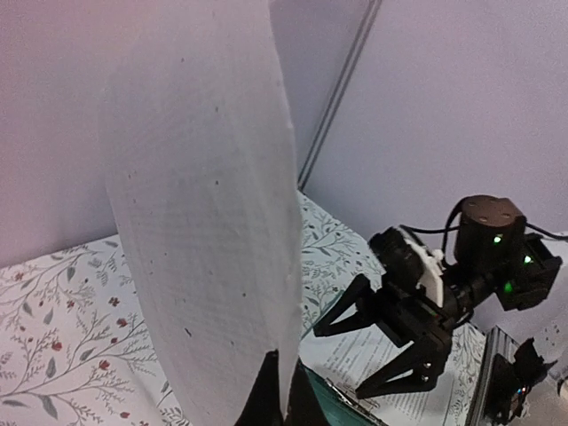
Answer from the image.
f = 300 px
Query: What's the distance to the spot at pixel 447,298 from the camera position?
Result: 0.253 meters
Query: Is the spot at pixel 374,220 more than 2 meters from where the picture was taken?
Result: no
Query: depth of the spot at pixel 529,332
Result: 0.583 meters
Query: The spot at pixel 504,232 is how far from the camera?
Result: 0.225 meters
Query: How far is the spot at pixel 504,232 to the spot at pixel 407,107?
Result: 0.560 meters
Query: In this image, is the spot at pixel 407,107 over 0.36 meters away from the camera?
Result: yes
